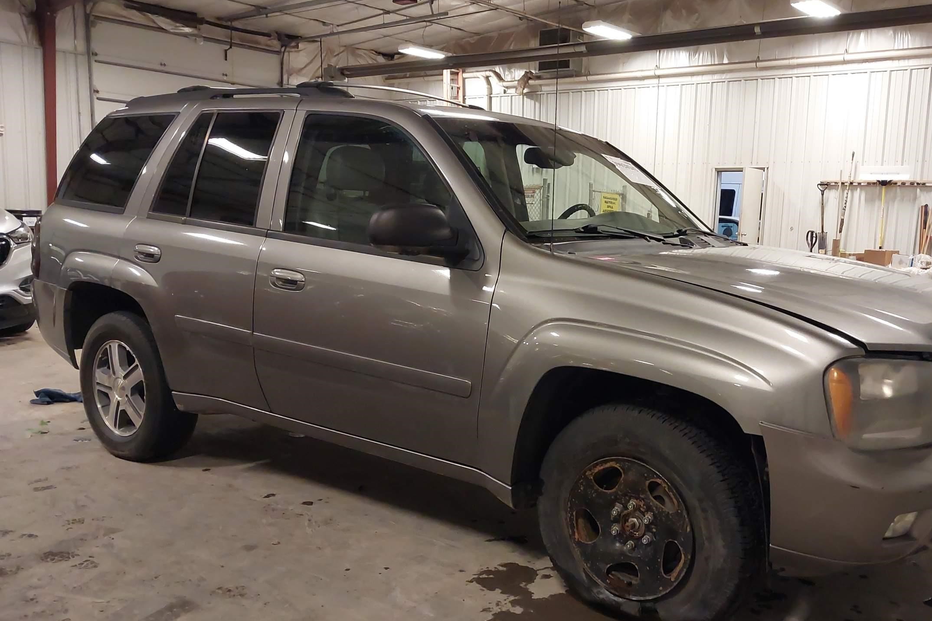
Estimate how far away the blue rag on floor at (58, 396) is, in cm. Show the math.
Endpoints: (31, 399), (81, 399)
Actual size ≈ 31.0 cm
Size in pixels = 81 - 31 = 50 px
Focal length ≈ 820 px
Distance = focal length * actual size / size in pixels = 820 * 31.0 / 50 = 508.4 cm
